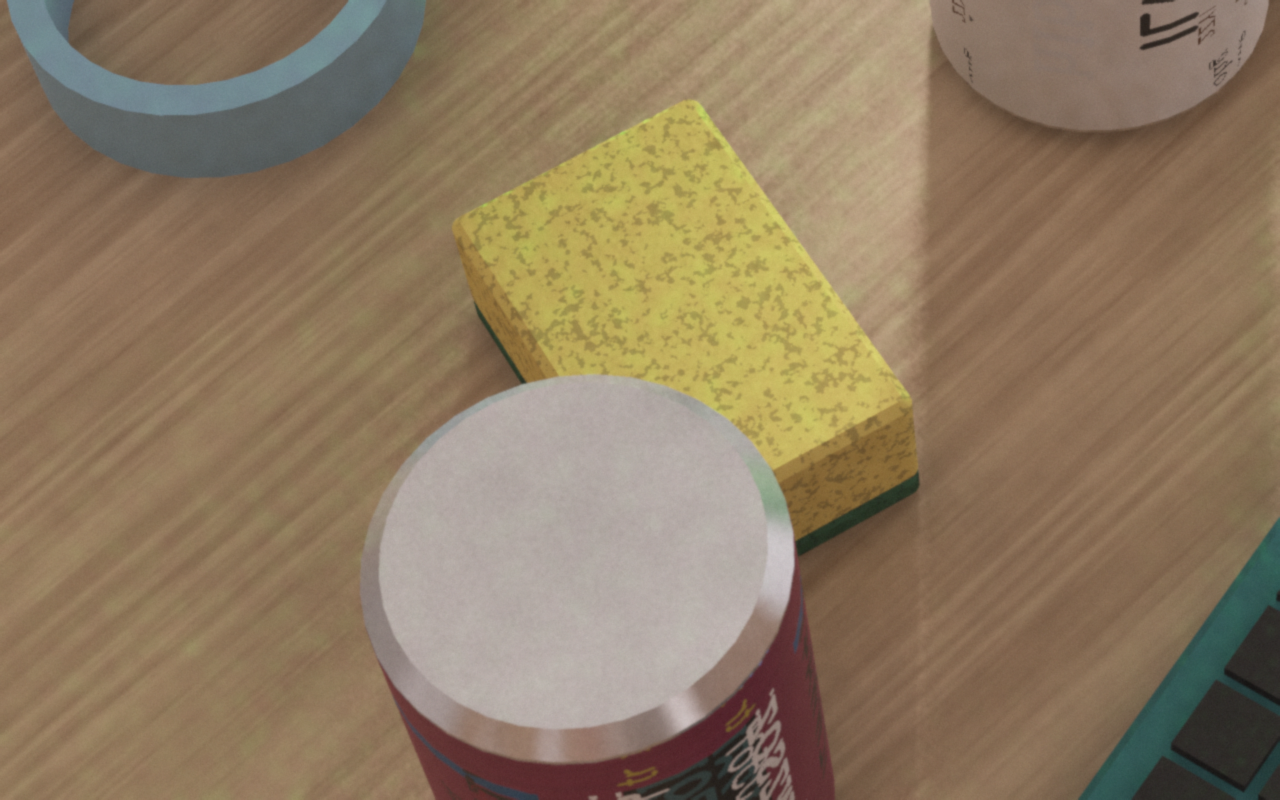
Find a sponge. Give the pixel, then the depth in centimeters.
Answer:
(695, 310), 67.1 centimeters

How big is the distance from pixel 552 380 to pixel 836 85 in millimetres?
181

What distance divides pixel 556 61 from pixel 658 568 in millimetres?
222

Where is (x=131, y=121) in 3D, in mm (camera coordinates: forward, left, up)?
(731, 111, 61)

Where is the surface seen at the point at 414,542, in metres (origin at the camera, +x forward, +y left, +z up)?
(0.564, 0.038, -0.024)

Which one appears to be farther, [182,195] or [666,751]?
[182,195]

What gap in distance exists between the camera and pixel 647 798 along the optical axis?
1.837 ft

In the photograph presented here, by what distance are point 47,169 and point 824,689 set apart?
8.71 inches

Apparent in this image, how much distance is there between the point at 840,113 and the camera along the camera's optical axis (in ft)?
2.41

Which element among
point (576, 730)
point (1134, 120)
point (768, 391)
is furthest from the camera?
point (1134, 120)

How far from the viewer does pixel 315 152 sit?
0.75 metres

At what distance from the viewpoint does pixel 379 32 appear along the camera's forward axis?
73.7cm

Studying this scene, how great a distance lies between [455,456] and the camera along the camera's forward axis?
57.2 cm

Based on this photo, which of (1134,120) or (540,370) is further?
(1134,120)

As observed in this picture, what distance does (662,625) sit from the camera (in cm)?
55.1

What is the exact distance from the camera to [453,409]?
2.320ft

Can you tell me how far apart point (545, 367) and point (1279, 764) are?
0.16m

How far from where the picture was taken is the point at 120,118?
73.2cm
